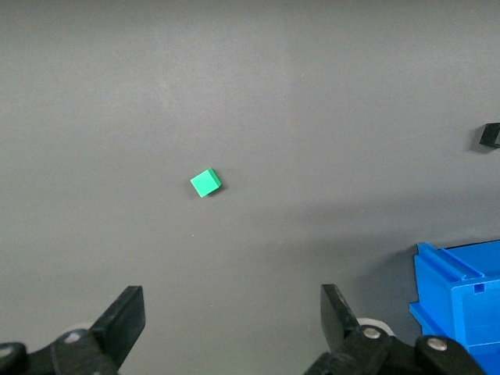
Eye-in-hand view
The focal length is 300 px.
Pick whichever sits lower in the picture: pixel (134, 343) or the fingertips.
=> Pixel (134, 343)
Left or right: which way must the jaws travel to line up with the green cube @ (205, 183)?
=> Left
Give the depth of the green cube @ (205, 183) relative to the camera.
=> 51.0 centimetres
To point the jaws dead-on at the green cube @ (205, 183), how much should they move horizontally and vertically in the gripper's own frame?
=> Left 6.9 centimetres, then up 4.5 centimetres
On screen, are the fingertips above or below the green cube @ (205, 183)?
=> Below
